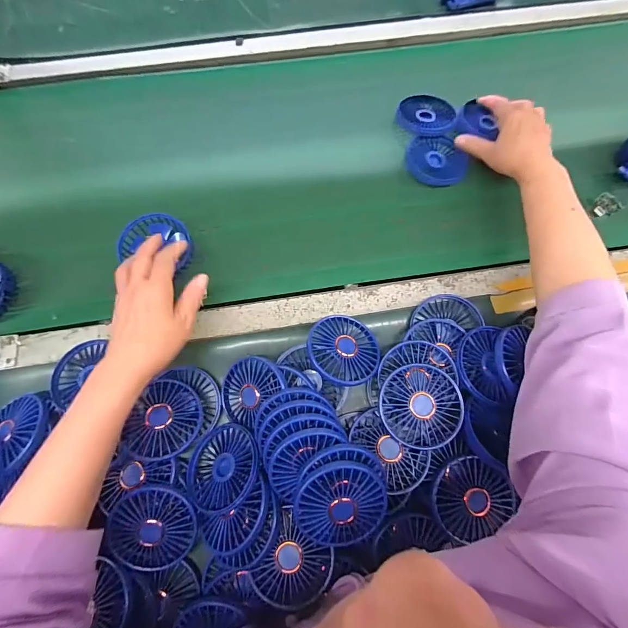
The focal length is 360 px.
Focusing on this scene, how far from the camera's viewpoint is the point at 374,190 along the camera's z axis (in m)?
0.565

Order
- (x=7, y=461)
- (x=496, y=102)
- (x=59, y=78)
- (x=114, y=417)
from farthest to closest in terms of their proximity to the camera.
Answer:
(x=59, y=78) > (x=496, y=102) > (x=7, y=461) > (x=114, y=417)

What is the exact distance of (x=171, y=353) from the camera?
35.0 centimetres

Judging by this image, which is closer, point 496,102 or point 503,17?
point 496,102

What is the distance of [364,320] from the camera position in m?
0.454

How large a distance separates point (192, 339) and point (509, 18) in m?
0.696

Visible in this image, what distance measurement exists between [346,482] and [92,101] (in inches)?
26.72

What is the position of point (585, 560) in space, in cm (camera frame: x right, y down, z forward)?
(14.1, 12.8, 18.6)

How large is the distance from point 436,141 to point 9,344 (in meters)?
0.619

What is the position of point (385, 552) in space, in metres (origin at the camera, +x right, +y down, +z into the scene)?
(0.073, 0.244, 0.368)

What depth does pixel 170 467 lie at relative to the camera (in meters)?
0.389

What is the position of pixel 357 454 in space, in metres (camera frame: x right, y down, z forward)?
(0.041, 0.134, 0.342)

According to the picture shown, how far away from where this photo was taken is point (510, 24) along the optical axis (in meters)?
0.574

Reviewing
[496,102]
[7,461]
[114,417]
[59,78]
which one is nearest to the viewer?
[114,417]

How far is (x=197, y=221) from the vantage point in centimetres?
52.1

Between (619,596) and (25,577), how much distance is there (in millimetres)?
359

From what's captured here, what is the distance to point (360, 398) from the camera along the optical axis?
43.0 cm

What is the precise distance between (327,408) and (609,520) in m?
0.230

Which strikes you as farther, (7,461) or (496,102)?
(496,102)

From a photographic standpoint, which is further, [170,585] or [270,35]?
[270,35]

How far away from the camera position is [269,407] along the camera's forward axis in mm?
377

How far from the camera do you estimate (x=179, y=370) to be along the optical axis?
1.408ft

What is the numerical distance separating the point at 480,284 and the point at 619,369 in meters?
0.199
